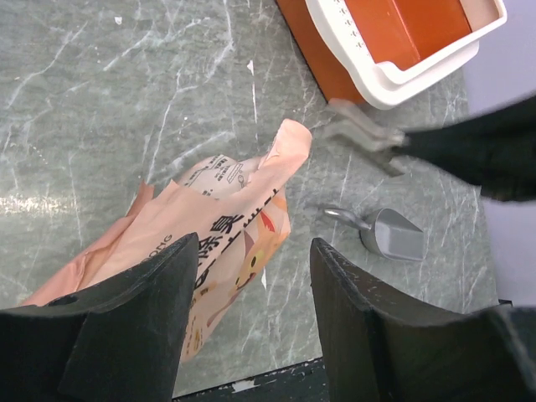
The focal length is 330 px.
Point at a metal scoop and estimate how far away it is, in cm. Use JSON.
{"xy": [388, 234], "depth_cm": 56.5}
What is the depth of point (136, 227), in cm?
27.5
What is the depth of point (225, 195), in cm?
30.6
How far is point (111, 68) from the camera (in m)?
0.37
